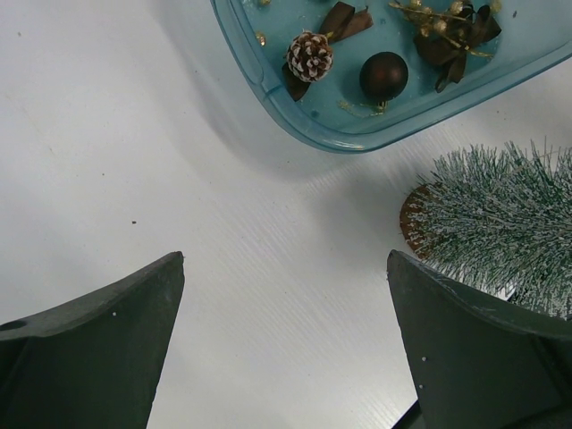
Operator: I'm about to grab the pine cone. How wide is it in mm? No need to be exact. Reply in plain English.
Robot: roughly 45 millimeters
Operator: Give me the depth of the pine cone. Measure in mm. No need to be exact. Reply in plain English.
Robot: The camera is 326 millimeters from the pine cone.
Operator: Not the pixel distance, the real one: how far is the dark brown ball seen at <384, 75> from the pine cone seen at <308, 55> in mm? No need to be exact. Reply in plain English.
Robot: Approximately 76 millimeters.
